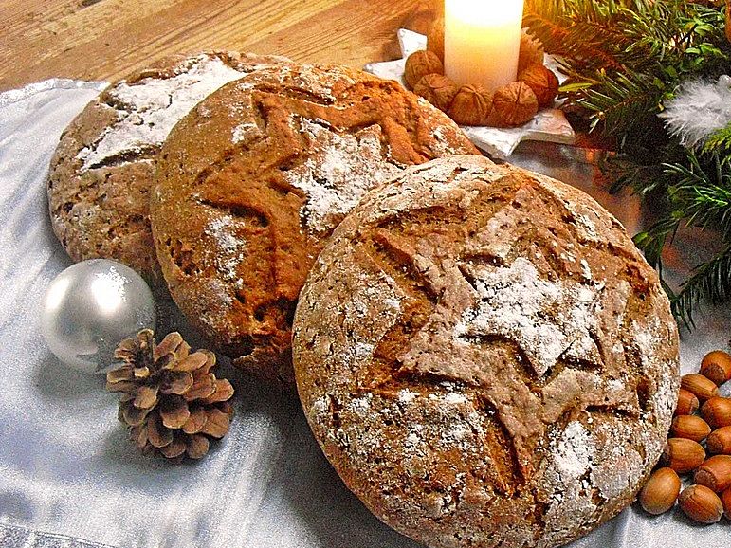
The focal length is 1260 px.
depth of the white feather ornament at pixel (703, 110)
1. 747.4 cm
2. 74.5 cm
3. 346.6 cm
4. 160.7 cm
2
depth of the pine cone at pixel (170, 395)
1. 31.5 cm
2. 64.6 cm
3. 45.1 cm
2
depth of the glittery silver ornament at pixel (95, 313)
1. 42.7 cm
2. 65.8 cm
2
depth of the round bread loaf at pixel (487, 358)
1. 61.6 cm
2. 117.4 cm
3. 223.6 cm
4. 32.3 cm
1
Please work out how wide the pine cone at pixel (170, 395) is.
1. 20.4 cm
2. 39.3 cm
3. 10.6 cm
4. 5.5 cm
4
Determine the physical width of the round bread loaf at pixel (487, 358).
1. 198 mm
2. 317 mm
1
